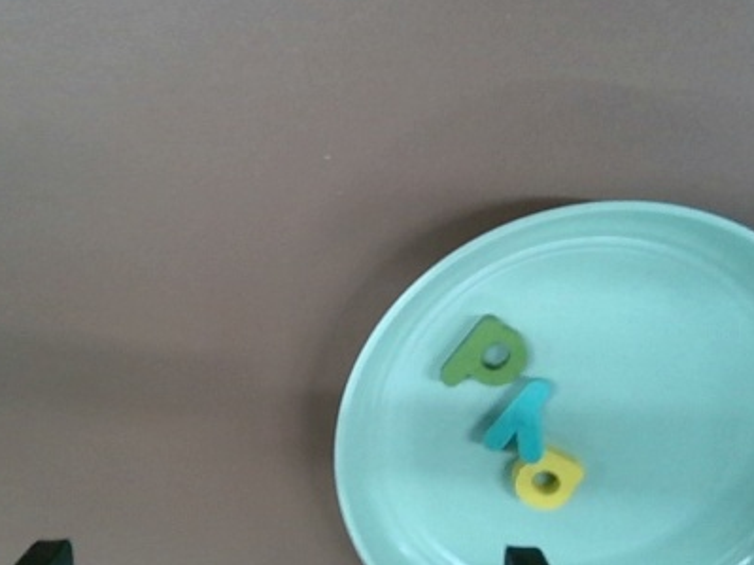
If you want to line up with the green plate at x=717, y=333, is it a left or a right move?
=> right
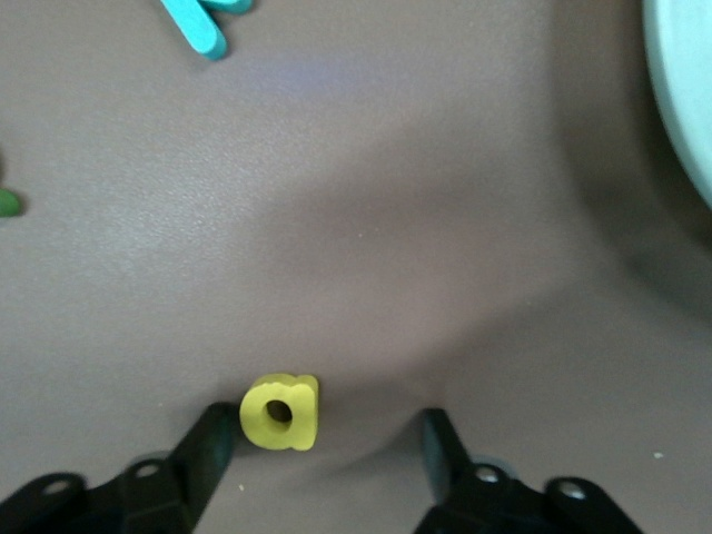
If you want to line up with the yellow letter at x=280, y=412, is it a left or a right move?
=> left
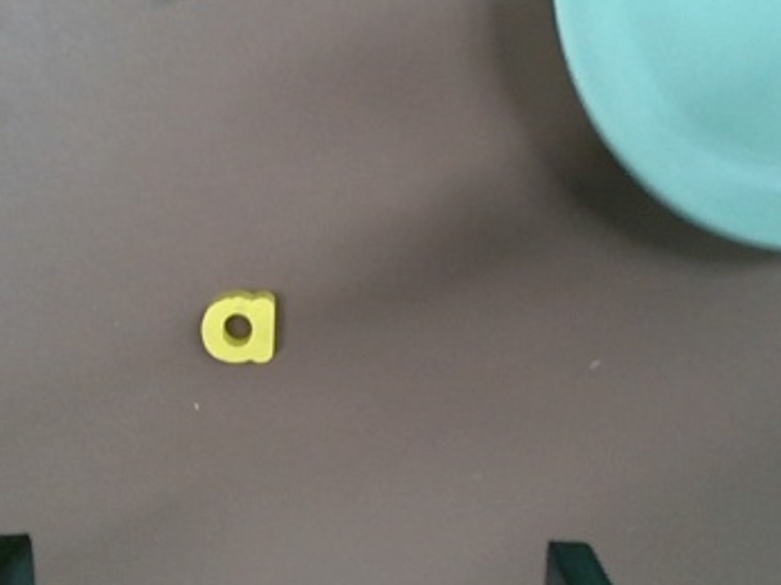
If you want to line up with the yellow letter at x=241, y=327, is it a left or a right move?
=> left
